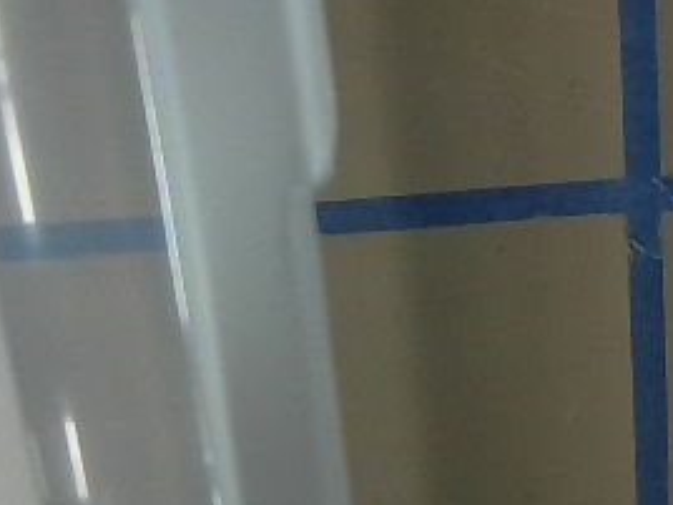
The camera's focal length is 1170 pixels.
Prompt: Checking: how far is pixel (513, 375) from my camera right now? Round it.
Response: About 34cm.

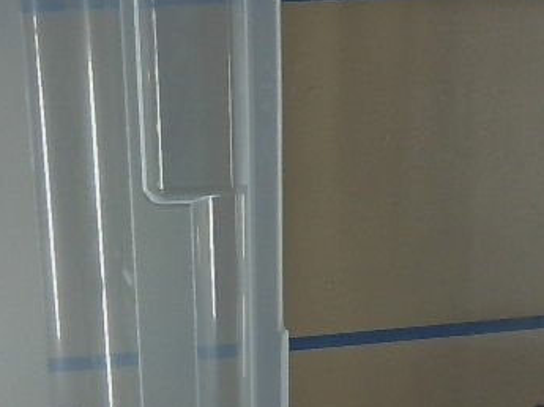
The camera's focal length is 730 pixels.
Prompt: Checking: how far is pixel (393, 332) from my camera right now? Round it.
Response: About 53cm.

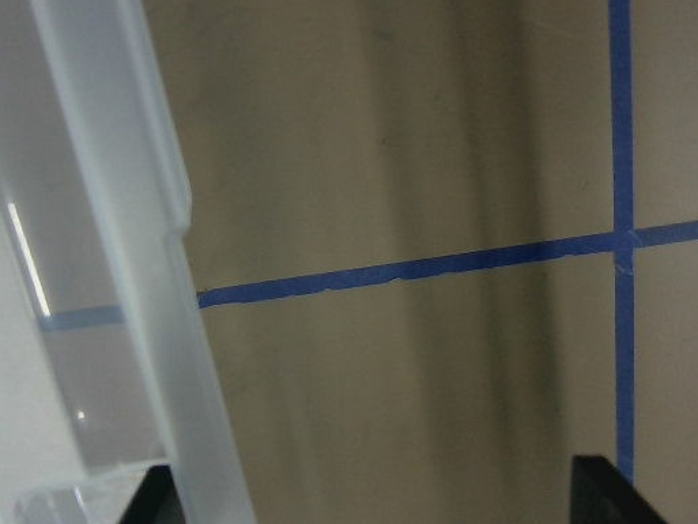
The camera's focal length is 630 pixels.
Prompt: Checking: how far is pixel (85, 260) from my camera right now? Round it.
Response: About 31cm.

